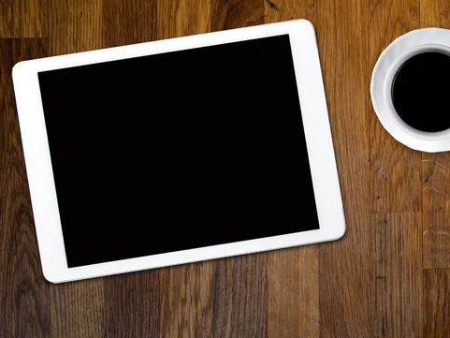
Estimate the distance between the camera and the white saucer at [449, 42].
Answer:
63.4 centimetres
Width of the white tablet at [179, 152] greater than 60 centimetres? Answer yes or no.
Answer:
no
